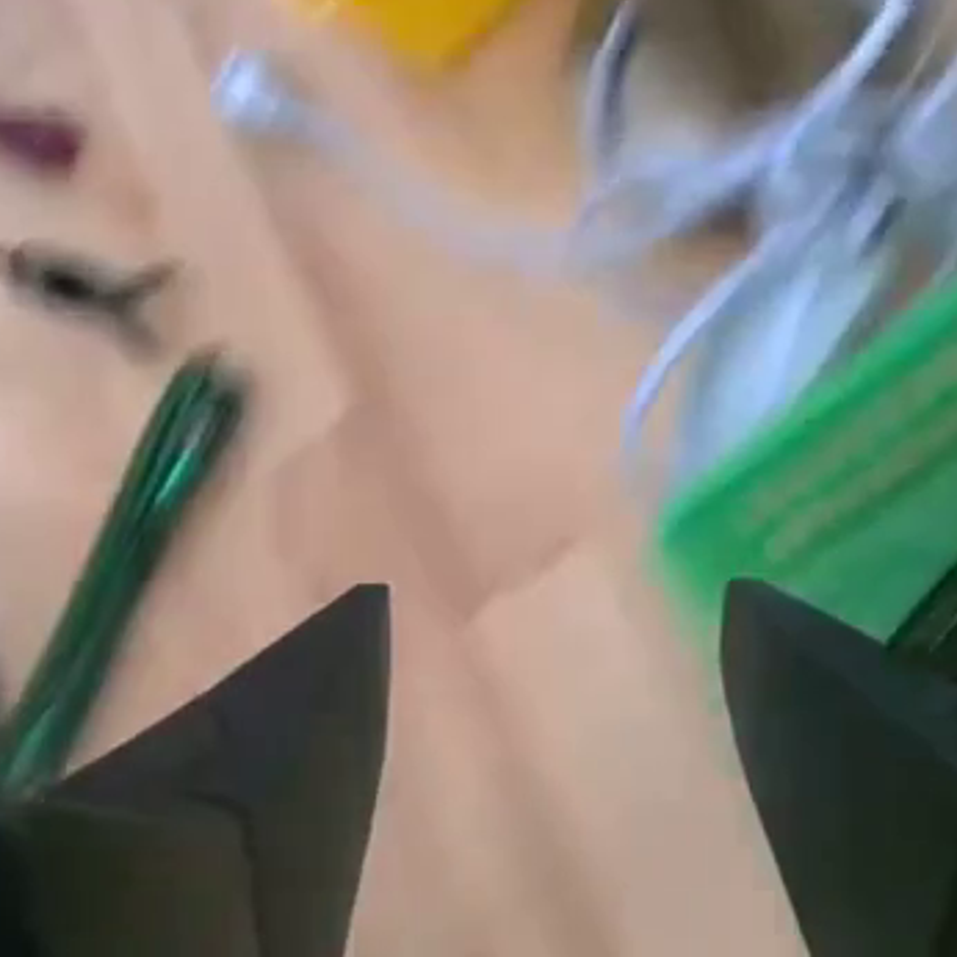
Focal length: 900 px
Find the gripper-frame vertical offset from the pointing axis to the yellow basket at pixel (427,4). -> 9.0 centimetres up
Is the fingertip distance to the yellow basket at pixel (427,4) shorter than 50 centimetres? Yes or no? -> yes
